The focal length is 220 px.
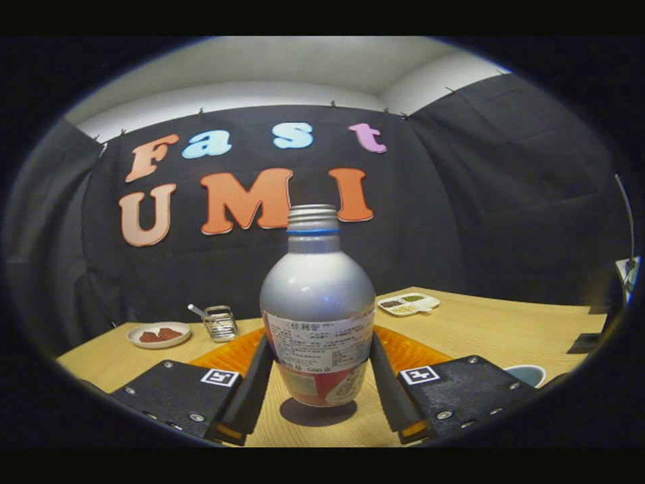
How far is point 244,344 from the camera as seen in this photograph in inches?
4.29

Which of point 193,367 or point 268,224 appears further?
point 268,224

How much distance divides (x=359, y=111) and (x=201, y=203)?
998mm

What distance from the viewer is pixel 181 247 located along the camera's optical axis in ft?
2.356

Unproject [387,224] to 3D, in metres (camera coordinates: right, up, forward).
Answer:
(0.289, 0.092, 0.950)

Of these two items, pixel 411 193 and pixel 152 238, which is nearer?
pixel 152 238

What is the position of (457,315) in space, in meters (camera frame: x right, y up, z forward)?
(0.358, -0.215, 0.467)

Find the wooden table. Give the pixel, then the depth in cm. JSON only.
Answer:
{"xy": [482, 329], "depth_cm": 35.2}

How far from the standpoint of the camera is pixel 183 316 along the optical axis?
0.688m

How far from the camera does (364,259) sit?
90.0cm

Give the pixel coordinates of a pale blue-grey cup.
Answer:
(524, 373)

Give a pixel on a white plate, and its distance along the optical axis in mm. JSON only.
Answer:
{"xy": [158, 334], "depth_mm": 461}

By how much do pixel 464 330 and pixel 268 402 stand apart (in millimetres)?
424

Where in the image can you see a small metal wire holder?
[220, 322]

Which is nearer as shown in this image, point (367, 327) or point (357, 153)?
point (367, 327)

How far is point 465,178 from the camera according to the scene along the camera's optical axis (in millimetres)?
799

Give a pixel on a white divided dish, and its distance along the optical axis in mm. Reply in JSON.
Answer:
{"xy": [408, 303], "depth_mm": 632}

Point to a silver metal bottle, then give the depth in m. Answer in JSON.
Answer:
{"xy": [314, 290], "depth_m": 0.098}

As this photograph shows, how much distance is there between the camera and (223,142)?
2.687 feet

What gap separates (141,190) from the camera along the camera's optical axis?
0.693m

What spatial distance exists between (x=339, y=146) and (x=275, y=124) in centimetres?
33.6

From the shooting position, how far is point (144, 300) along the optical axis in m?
0.651

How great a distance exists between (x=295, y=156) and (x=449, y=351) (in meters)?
0.944
